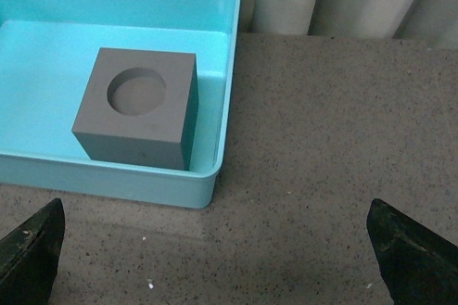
The cube at (135,119) lies ahead of the gripper tips, along the gripper axis, by 183 millimetres.
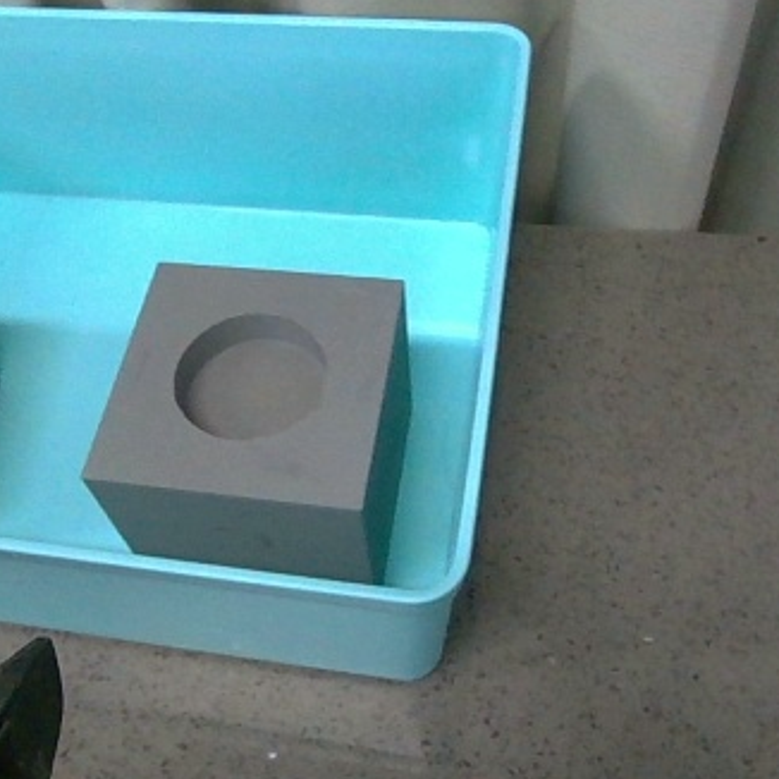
The blue box at (39,154) lies ahead of the gripper tips, along the gripper axis, by 386 millimetres.
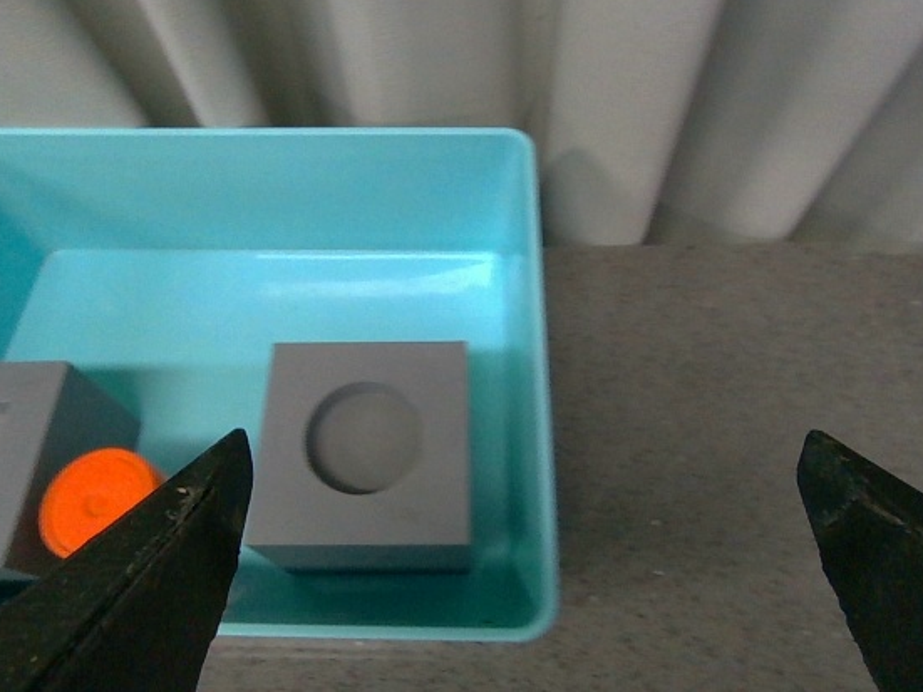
The blue box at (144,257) lies ahead of the gripper tips, along the gripper axis, by 305 millimetres.
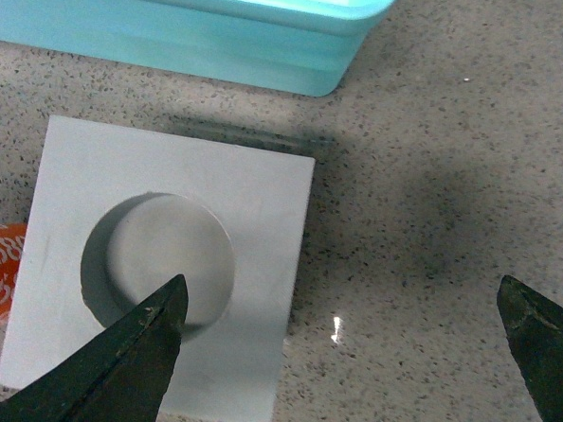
The blue box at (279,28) lies ahead of the gripper tips, along the gripper axis, by 52 millimetres.
